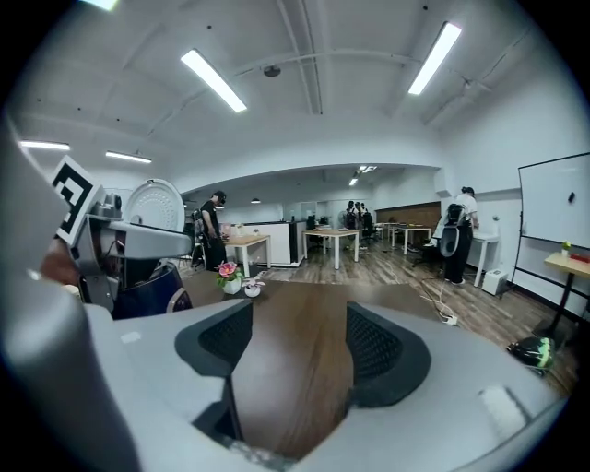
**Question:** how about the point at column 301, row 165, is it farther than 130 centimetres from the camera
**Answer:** Yes.

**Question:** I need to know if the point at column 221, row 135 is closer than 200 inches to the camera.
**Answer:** Yes.

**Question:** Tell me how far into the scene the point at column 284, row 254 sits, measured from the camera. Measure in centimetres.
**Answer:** Around 294.8 centimetres.

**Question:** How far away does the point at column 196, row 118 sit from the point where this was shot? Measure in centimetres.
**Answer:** Approximately 230.0 centimetres.

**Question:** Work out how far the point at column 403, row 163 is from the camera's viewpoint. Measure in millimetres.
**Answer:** Somewhere near 2254 millimetres.

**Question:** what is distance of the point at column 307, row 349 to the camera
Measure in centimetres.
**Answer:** I'd estimate 27.9 centimetres.

